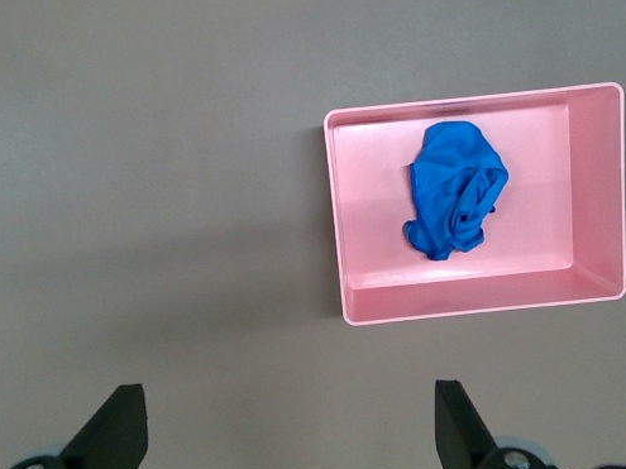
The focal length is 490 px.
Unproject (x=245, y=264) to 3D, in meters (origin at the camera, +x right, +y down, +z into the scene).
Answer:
(-0.088, 0.039, 0.649)

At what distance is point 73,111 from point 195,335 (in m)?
0.33

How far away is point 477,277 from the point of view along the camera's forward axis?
642 millimetres

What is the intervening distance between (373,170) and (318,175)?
7.1 cm

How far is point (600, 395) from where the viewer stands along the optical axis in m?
0.67

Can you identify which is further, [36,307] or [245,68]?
[36,307]

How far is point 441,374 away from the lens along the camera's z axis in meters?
0.67

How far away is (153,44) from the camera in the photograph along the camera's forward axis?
599mm

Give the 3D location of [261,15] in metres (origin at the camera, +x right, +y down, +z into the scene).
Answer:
(-0.064, -0.269, 0.589)

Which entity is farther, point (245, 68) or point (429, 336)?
point (429, 336)

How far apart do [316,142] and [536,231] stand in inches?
12.13

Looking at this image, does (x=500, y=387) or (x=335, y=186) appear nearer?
(x=335, y=186)

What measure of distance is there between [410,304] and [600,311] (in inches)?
10.79

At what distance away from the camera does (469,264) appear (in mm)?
640

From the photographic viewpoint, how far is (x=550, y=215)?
62.4 cm

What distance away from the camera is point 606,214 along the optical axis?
55.4cm

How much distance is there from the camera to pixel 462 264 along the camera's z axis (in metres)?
0.64

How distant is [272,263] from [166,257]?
0.14 meters

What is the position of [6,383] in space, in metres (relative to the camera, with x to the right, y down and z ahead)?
(-0.423, 0.206, 0.690)

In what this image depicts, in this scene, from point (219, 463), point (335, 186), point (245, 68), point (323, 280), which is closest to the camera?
point (335, 186)

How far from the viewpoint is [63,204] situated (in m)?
0.64

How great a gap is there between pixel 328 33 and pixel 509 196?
0.31 m

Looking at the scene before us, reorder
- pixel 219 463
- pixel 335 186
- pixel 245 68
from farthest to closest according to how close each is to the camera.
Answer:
pixel 219 463, pixel 245 68, pixel 335 186
